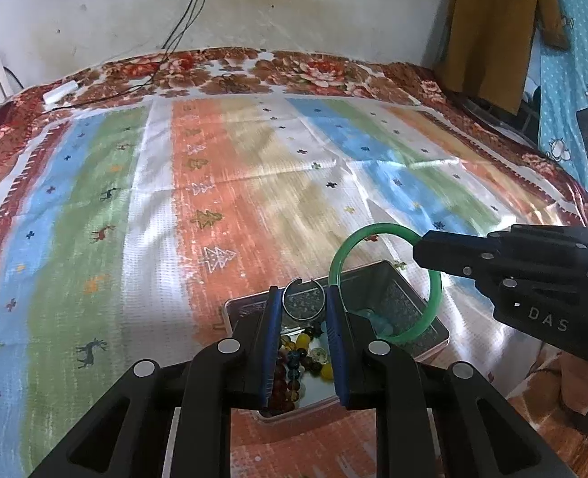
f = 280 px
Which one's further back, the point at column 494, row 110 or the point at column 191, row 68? point at column 494, row 110
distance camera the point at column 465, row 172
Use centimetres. 54.8
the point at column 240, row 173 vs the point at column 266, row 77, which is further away point at column 266, row 77
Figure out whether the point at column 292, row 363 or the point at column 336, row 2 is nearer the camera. point at column 292, row 363
